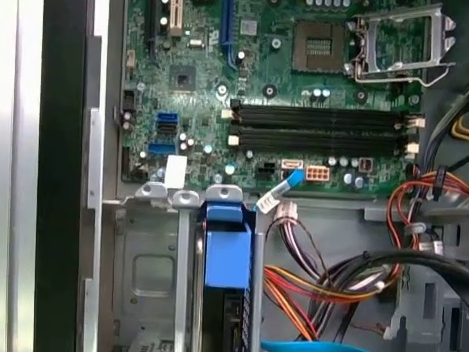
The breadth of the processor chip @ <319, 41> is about 0.040 meters.
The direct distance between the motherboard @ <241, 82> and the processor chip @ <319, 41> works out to 0.071 meters.
